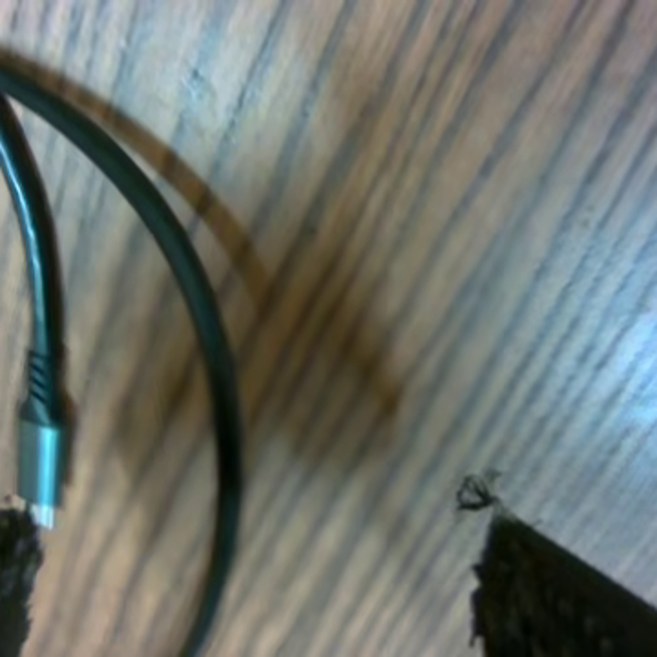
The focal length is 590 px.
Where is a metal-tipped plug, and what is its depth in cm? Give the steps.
Position in the image: (44, 409)
Edges: (19, 439), (68, 442)
Apparent size = √((68 - 19)² + (442 - 439)²) = 49 px
Physical size ≈ 1.1 cm
Depth = focal length × physical size / apparent size = 590 × 1.1 / 49 = 13.2 cm
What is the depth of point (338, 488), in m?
0.127
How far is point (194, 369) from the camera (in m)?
0.122
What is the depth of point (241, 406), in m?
0.123
